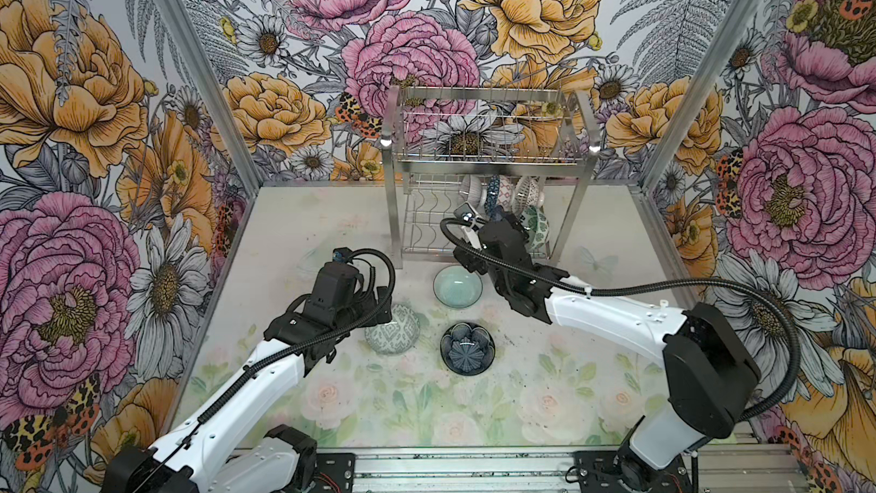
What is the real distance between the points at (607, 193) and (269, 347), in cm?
104.1
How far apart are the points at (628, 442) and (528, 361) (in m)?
0.264
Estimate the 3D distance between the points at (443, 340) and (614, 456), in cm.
38.1
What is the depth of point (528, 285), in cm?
64.4
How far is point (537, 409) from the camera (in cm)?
83.0
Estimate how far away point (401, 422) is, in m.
0.814
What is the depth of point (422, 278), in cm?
102.5
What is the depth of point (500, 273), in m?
0.680
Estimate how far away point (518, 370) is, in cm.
88.3
